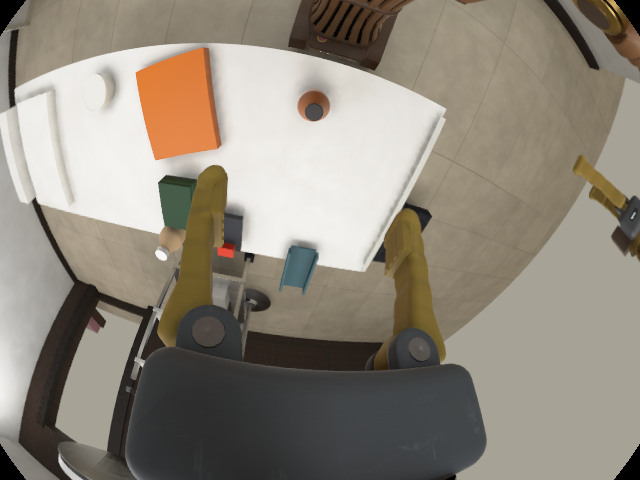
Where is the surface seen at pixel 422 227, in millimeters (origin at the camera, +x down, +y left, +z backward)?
(-84, -690, -1434)

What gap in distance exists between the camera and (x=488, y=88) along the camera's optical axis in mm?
978

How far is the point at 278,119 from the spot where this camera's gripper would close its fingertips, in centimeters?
50.0

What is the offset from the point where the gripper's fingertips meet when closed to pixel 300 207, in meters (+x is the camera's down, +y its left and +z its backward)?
(-0.081, 0.057, -0.577)

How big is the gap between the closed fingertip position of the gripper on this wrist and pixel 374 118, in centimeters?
51.8

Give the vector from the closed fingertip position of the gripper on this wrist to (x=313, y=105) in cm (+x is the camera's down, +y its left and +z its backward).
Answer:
(-20.6, 0.7, -20.6)

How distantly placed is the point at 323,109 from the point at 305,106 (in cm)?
3.4

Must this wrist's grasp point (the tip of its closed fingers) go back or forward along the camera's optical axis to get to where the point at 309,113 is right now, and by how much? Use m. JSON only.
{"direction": "forward", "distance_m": 0.215}

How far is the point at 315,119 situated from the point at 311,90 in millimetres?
109

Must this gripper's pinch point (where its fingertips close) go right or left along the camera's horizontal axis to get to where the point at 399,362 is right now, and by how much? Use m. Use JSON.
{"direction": "right", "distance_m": 0.028}

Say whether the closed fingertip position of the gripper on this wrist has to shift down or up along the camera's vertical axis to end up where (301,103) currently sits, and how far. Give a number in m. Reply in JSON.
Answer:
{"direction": "up", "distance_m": 0.244}

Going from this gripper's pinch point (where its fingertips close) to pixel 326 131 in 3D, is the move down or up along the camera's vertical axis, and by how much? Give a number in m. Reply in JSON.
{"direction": "up", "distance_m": 0.264}

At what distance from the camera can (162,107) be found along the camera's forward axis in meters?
0.433

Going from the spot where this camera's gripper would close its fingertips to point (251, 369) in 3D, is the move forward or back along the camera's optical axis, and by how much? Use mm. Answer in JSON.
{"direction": "back", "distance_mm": 95}

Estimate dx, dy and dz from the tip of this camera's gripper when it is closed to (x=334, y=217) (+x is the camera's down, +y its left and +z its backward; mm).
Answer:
(-52, -51, -607)

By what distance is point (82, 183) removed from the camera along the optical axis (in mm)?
557

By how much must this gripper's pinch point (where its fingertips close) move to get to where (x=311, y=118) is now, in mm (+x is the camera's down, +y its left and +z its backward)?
(-188, 10, -221)

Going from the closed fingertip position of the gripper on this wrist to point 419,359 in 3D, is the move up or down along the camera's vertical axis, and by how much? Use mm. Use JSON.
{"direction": "down", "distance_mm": 59}

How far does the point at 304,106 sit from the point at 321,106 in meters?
0.044

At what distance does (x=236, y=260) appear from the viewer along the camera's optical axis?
1921 mm
